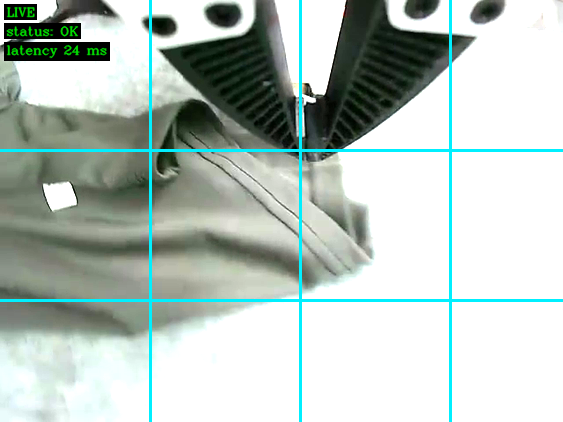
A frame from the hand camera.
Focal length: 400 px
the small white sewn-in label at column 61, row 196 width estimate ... 1.7 cm
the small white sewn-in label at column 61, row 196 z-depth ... 21.1 cm
